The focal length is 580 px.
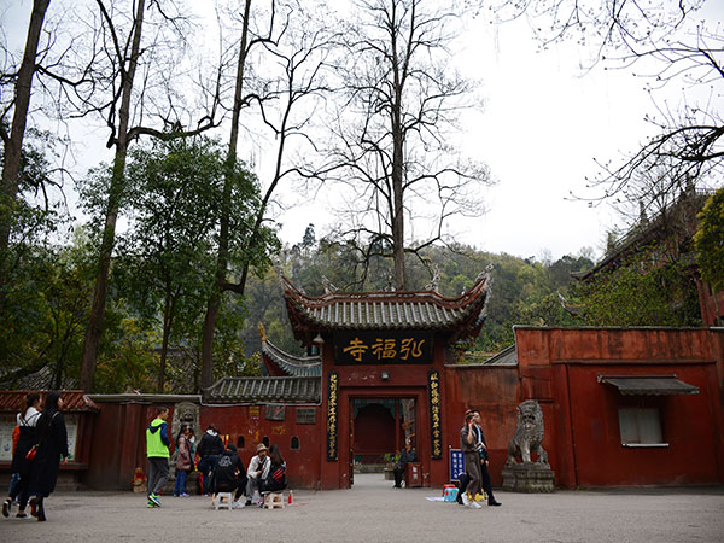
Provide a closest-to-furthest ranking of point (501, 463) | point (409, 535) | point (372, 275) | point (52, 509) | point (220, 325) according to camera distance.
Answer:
point (409, 535), point (52, 509), point (501, 463), point (220, 325), point (372, 275)

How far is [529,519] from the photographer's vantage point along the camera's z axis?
702 centimetres

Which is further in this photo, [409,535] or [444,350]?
[444,350]

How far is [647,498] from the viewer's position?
10141mm

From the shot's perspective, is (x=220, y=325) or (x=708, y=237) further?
(x=220, y=325)

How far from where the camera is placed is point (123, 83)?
16.2m

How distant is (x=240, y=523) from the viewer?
6844mm

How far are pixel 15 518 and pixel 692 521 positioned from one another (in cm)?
793

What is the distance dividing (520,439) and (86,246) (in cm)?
1181

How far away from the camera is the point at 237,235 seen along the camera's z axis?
16172 mm

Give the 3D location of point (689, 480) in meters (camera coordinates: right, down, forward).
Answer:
(7.15, 4.57, 12.59)

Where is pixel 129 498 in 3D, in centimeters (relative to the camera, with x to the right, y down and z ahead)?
(-426, 417, 1058)

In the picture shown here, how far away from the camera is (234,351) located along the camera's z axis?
2195 centimetres

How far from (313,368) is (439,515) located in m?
12.6

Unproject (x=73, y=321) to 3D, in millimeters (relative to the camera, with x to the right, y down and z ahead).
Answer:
(-8790, 1523, 17547)

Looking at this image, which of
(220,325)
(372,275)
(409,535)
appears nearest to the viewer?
(409,535)

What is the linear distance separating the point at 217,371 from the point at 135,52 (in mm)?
11261

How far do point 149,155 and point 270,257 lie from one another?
14.2ft

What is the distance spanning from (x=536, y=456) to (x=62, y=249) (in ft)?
42.5

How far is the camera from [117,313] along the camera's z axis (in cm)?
1794

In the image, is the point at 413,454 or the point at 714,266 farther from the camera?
the point at 413,454

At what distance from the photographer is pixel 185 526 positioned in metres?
6.41

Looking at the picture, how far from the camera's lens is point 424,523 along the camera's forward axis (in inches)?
263
